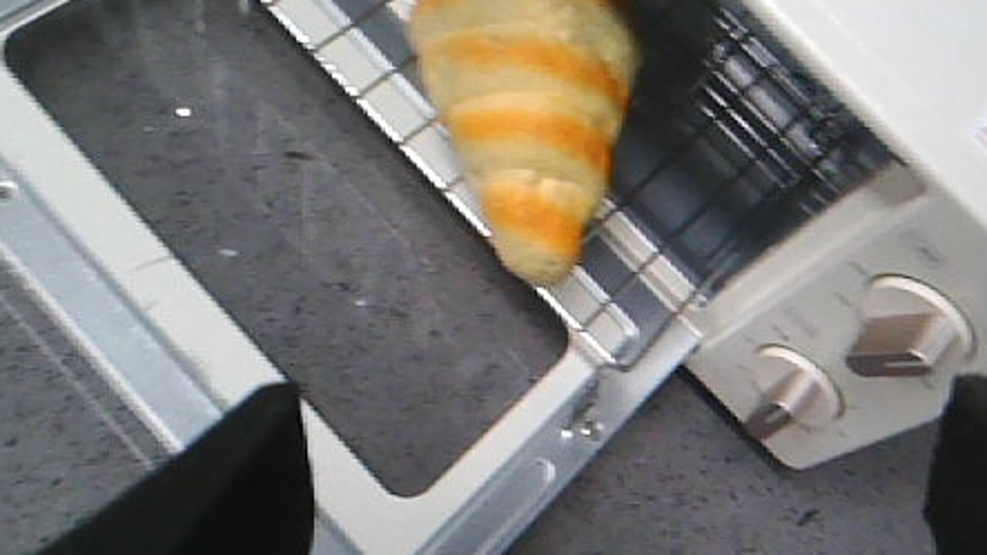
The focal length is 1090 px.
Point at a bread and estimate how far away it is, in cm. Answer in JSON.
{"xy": [524, 41], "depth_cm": 36.2}
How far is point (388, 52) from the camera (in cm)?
43.3
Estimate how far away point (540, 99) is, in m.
0.359
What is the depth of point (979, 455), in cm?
10.4
